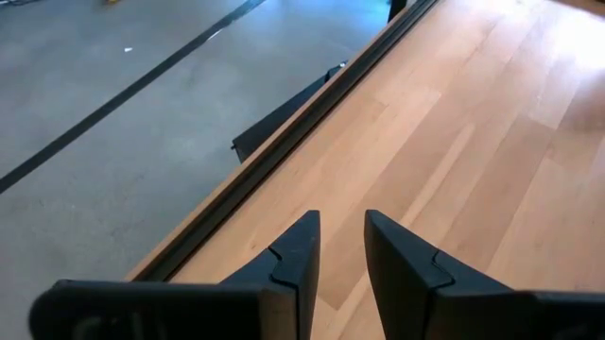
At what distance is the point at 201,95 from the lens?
1.606 m

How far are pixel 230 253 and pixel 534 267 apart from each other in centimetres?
31.1

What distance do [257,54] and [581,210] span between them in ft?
5.678

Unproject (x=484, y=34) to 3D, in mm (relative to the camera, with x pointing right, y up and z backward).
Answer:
(287, 222, -484)

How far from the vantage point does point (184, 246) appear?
0.311m

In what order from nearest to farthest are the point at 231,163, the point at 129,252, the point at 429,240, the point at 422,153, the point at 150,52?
1. the point at 429,240
2. the point at 422,153
3. the point at 129,252
4. the point at 231,163
5. the point at 150,52

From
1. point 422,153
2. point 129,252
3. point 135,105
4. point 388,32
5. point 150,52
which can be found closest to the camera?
point 422,153

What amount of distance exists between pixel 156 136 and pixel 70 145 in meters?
0.398

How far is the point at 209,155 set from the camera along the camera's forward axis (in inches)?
54.95

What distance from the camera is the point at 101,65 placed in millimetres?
1750

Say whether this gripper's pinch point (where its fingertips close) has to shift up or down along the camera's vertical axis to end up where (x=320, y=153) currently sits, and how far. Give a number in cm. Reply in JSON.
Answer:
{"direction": "up", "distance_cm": 4.3}

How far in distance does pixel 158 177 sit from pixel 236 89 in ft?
2.029

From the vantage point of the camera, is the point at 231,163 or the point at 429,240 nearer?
the point at 429,240

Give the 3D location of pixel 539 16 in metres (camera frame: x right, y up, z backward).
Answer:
(0.391, 0.262, -0.505)

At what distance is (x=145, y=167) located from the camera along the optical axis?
4.468 ft

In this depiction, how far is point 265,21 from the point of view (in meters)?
1.964

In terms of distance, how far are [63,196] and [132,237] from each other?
1.309 feet

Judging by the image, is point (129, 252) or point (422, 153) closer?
point (422, 153)

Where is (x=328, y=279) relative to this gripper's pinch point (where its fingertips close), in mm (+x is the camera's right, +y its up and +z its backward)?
(13, -87, -195)

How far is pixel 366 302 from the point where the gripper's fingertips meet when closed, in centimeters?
21.8

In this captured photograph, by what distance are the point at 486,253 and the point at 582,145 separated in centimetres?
20.8

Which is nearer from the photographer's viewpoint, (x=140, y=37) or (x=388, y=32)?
(x=388, y=32)

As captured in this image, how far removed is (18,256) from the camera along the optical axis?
115.2 cm

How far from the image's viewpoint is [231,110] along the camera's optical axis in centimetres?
154.9

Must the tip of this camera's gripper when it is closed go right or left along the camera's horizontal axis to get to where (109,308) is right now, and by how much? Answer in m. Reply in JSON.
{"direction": "left", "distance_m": 0.033}

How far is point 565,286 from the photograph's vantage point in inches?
11.67

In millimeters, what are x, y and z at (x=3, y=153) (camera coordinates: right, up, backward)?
(-1420, 91, -1421)
